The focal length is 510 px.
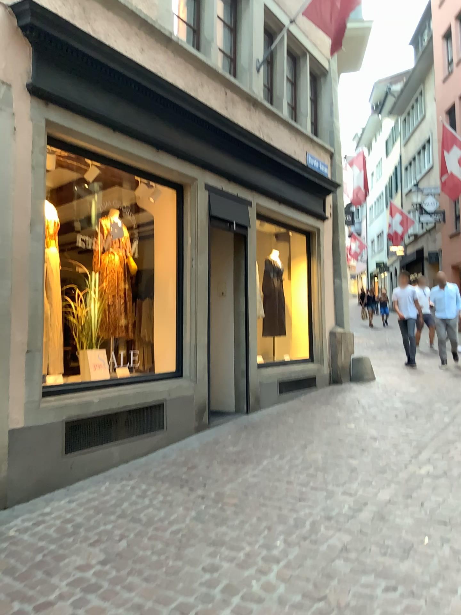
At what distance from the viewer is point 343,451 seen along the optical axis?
174 inches

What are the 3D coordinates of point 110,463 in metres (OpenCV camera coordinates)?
(-0.96, 1.32, 4.15)

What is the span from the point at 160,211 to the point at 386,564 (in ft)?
11.3

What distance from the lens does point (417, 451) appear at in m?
4.32

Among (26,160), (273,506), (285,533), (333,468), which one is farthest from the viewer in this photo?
(333,468)

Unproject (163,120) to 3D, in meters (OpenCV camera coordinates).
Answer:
(-0.61, -1.66, 4.72)

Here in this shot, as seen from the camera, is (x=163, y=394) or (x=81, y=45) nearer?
(x=81, y=45)

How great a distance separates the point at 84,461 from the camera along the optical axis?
393 centimetres

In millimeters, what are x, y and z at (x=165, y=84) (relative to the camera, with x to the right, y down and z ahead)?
(-581, -1971, 4664)

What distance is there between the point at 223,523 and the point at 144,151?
3.11 m

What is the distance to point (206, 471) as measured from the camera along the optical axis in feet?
13.2

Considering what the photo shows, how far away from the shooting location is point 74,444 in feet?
12.8

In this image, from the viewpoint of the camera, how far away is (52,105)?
385cm

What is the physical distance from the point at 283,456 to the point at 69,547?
6.74ft

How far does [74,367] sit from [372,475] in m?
2.63

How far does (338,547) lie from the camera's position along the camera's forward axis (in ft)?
8.81

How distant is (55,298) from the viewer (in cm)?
448

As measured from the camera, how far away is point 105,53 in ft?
13.0

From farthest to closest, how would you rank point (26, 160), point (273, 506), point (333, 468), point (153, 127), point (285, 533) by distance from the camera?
point (153, 127) → point (333, 468) → point (26, 160) → point (273, 506) → point (285, 533)

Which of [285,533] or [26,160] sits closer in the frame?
[285,533]

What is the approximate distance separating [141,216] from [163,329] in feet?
3.52

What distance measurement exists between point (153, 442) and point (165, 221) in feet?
6.65
